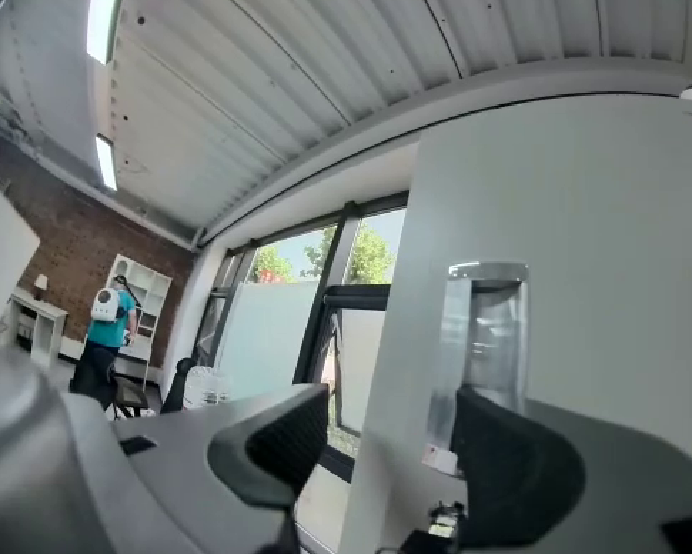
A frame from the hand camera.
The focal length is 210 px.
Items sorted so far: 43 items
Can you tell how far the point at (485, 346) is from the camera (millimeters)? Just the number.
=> 94
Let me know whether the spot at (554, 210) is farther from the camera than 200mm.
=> No.
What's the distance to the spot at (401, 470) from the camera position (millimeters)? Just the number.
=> 96
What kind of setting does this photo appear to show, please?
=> An indoor room with large windows
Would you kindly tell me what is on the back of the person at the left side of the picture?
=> A white backpack-like pack
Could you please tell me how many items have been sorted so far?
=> 43 items
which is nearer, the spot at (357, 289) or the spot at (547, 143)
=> spot at (547, 143)
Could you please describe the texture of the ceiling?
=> The ceiling has a ridged, corrugated look with long parallel lines.
